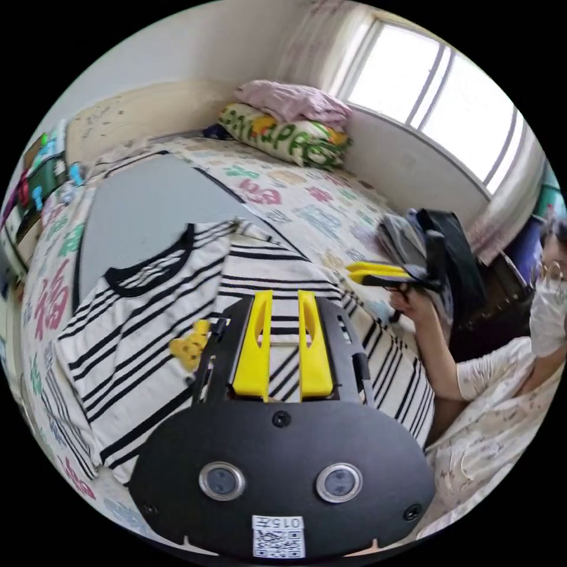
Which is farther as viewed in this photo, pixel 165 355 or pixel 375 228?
pixel 375 228

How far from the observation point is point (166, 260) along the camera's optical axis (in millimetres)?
298

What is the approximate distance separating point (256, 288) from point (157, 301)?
19.3cm

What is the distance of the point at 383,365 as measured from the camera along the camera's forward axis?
297mm

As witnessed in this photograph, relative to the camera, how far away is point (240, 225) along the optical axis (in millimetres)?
389

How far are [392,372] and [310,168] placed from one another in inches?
50.48

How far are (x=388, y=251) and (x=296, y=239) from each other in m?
0.393

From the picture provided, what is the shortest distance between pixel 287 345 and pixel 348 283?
0.754ft

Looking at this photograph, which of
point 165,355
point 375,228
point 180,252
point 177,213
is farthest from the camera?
point 375,228

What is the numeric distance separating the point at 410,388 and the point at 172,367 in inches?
19.16

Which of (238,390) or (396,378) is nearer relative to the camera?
(238,390)

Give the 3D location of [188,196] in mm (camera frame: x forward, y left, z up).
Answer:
(443, 327, 310)

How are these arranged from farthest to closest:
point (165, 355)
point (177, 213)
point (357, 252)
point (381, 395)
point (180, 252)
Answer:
point (357, 252)
point (177, 213)
point (180, 252)
point (381, 395)
point (165, 355)

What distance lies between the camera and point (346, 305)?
35.1 cm

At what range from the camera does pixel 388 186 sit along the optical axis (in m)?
1.068

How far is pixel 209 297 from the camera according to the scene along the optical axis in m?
0.284

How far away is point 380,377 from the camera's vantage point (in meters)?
0.281

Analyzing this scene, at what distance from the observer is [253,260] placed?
1.152 ft

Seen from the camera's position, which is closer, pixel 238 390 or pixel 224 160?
pixel 238 390

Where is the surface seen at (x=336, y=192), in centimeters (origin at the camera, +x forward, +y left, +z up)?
(81.5, -28.2, 54.3)

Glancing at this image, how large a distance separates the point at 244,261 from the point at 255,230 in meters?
0.099

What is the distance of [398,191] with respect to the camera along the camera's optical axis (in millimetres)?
1027

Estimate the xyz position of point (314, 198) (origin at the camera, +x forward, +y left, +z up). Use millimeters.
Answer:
(675, -127, 412)
